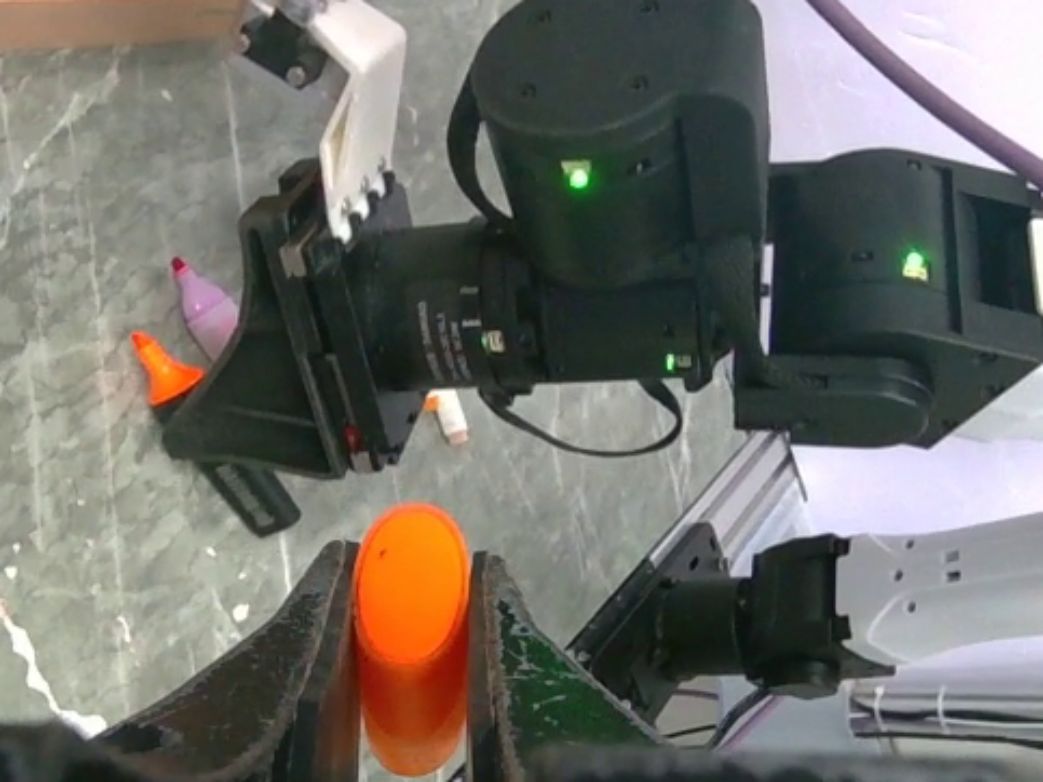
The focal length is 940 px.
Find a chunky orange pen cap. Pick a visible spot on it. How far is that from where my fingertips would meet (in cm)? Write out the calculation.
Where the fingertips would meet: at (425, 565), depth: about 14.9 cm
Chunky orange pen cap: at (411, 573), depth: about 12.0 cm
Forward = object depth - fingertip depth = 12.0 - 14.9 = -2.9 cm
Right of the fingertips: about -0.1 cm
Down from the fingertips: about -0.2 cm
Straight-line distance = sqrt(forward^2 + right^2 + down^2) = sqrt((-2.9)^2 + (-0.1)^2 + (-0.2)^2) = 2.9 cm
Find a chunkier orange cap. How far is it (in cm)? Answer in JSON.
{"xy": [171, 374], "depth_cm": 36.8}
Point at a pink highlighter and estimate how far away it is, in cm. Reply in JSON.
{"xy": [208, 307], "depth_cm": 38.8}
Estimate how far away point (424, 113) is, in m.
0.537
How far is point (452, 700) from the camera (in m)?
0.086
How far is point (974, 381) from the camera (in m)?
0.260
